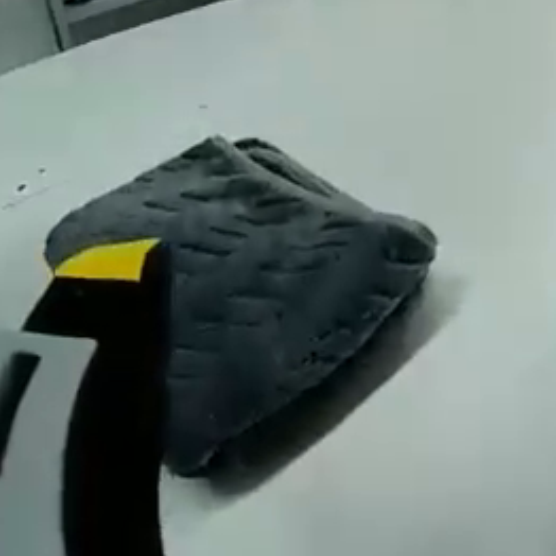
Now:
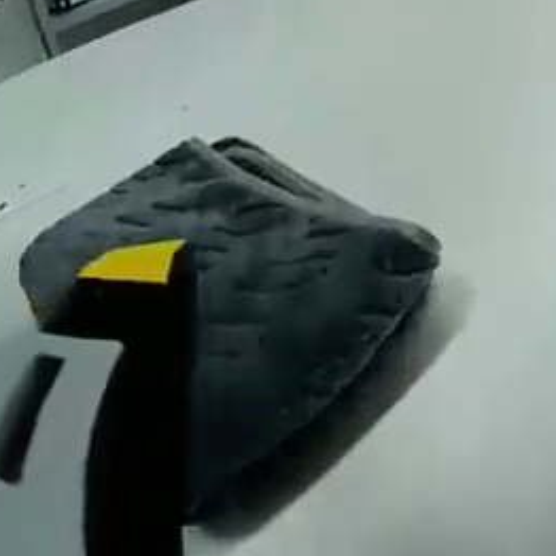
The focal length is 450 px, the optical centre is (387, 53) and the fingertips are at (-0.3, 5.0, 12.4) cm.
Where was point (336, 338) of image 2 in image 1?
[343, 314]
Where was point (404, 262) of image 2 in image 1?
[407, 252]
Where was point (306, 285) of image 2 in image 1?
[320, 268]
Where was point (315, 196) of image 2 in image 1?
[326, 194]
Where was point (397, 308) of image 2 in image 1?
[397, 292]
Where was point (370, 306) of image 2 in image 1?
[376, 288]
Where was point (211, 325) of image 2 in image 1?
[233, 299]
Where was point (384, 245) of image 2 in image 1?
[390, 238]
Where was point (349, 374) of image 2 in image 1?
[352, 346]
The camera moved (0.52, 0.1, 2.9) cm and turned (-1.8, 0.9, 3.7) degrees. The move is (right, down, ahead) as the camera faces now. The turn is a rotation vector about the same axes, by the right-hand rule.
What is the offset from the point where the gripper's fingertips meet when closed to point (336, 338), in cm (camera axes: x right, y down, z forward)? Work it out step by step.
Same point in image 1: (343, 314)
Lens distortion: too large to triangulate
Estimated depth ≈ 14.0 cm
Right of the camera ≈ -1.9 cm
Down from the camera ≈ 10.4 cm
From the fingertips = (right, down, depth) − fingertips = (-1.9, 10.4, 14.0) − (-0.3, 5.0, 12.4) = (-1.6, 5.4, 1.6) cm
Between the fingers? no
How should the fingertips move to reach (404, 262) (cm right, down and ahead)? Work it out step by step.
Same point in image 1: (407, 252)
Lens distortion: large, but it mostly cancels out here
Without the rotation = (407, 252) rotated by (1.8, -0.9, -3.7) degrees = (412, 234)
Shift in y = 234 − 262 = -28 px
Pixels from centre = 234 − 53 = 181 px
Depth = (focal length × move down − pixels from centre × move ahead) ÷ shift = (450 × 0.1 − 181 × 2.9) ÷ (-28) = (45 − 524.9) ÷ (-28) = -479.9 ÷ (-28) = 17.1 cm
Right of the camera ≈ 0.7 cm
Down from the camera ≈ 8.6 cm
From the fingertips = (right, down, depth) − fingertips = (0.7, 8.6, 17.1) − (-0.3, 5.0, 12.4) = (1.0, 3.6, 4.7) cm
Between the fingers? no
